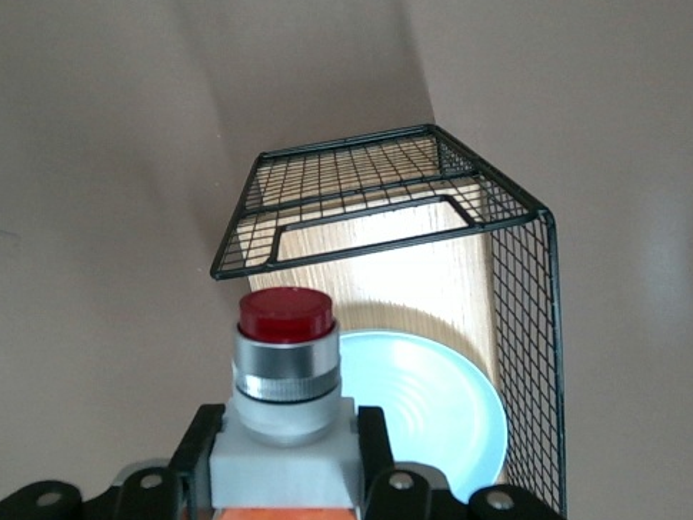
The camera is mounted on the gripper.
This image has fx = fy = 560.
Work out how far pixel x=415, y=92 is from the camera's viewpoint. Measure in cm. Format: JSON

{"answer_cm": 46.5}

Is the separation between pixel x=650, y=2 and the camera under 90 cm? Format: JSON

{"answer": true}

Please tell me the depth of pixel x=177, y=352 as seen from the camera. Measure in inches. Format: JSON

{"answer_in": 21.4}

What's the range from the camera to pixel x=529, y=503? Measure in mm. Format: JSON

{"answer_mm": 110}

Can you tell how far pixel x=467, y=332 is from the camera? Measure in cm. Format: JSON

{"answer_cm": 37.4}

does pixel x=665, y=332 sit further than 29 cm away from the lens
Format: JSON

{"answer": true}

